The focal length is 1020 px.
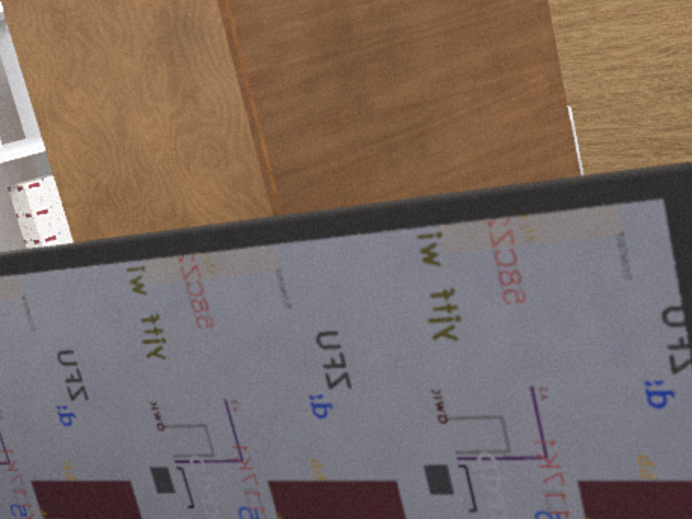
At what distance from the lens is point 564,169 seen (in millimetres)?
826

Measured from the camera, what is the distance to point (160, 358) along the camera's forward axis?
41.3 cm

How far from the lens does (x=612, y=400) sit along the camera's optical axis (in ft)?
1.074

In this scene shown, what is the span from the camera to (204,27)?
599mm

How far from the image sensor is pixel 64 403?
0.446 meters

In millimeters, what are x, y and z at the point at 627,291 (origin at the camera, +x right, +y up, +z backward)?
(88, -10, -313)

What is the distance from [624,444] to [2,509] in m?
0.297

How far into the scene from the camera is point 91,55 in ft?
2.245

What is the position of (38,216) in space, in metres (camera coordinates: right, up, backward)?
(-0.601, 0.086, -2.072)

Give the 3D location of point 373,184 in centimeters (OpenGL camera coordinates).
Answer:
(1.8, 4.9, -66.7)

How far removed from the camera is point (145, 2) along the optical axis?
0.628 meters

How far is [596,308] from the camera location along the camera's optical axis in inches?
12.60

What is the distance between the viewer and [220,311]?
39.2 centimetres

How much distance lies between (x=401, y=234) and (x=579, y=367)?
0.242ft
